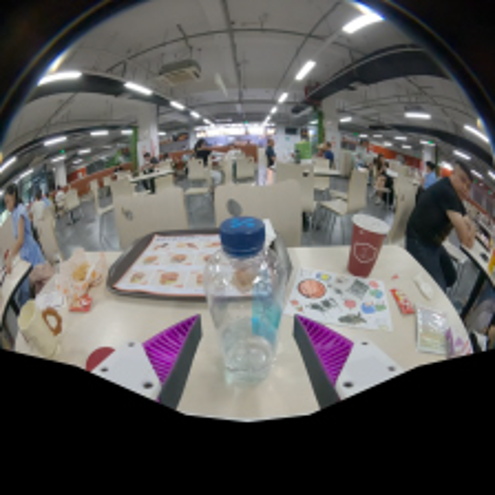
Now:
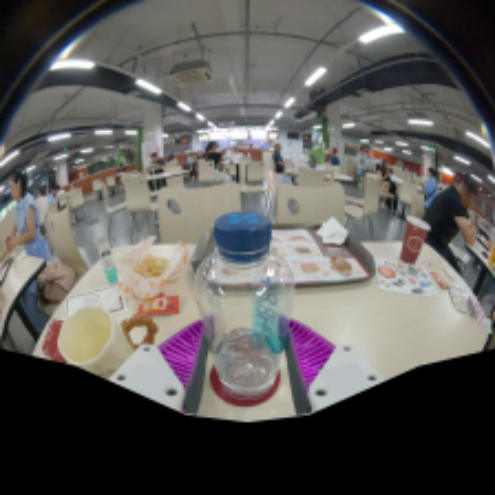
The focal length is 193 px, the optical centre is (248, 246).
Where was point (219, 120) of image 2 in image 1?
[216, 117]
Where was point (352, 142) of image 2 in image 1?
[351, 137]
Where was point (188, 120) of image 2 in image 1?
[185, 118]
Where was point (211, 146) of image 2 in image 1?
[200, 144]
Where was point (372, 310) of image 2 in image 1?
hidden
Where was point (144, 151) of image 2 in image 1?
[140, 150]
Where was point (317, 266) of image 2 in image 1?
[215, 277]
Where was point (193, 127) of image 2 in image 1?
[190, 124]
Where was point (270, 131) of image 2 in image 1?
[268, 127]
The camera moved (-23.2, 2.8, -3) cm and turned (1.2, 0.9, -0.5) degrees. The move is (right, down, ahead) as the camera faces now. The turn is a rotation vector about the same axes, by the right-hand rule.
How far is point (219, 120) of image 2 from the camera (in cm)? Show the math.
Match in image 1: (216, 117)
Lens distortion: too large to triangulate
Depth ≈ 646.3 cm
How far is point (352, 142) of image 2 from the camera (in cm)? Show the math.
Match in image 1: (351, 137)
Lens distortion: too large to triangulate
Depth ≈ 597.7 cm
